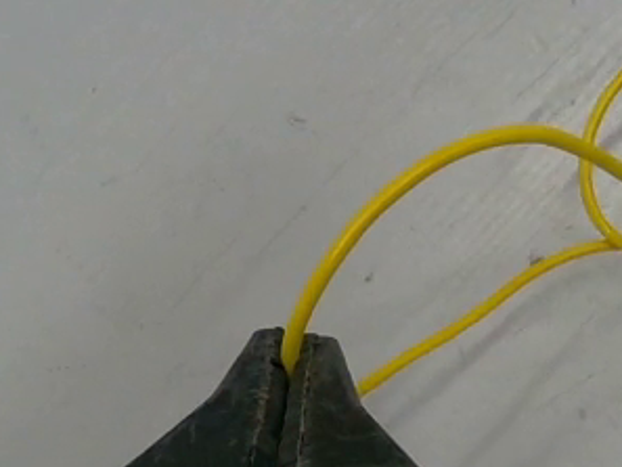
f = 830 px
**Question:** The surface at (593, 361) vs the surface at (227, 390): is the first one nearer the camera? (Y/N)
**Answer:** N

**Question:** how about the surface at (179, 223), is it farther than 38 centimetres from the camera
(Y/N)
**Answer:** N

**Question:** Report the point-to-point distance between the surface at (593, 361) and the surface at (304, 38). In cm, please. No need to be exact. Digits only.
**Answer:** 13

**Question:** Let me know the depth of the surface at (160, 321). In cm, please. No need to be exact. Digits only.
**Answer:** 25

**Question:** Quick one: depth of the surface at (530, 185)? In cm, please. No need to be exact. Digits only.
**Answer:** 23

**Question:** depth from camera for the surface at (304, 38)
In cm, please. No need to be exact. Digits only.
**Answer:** 25

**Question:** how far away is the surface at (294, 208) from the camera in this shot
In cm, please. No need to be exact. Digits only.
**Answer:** 25

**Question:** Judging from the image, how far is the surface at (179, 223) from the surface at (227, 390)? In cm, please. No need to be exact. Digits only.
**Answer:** 15

